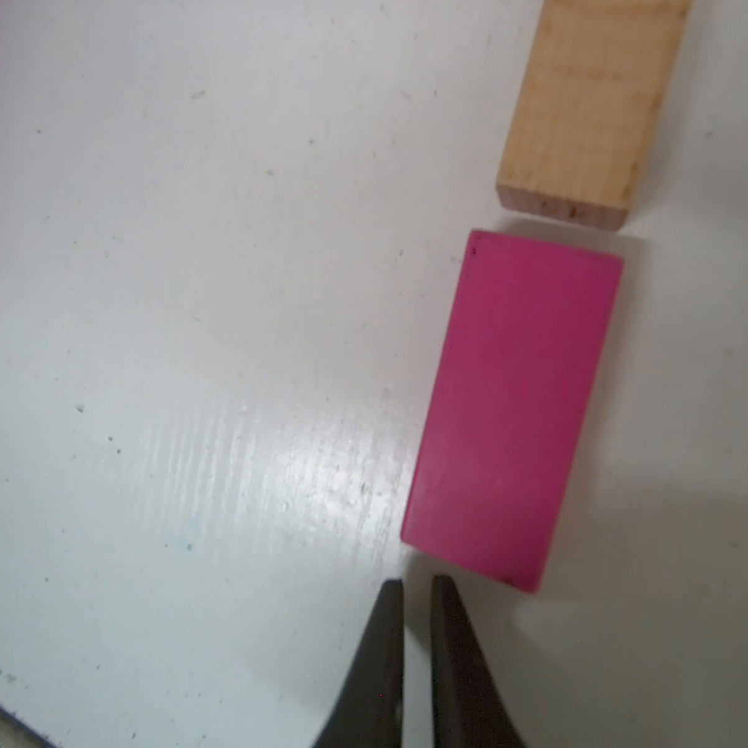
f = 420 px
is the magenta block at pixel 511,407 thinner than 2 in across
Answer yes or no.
yes
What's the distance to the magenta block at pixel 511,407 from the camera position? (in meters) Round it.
~0.08 m
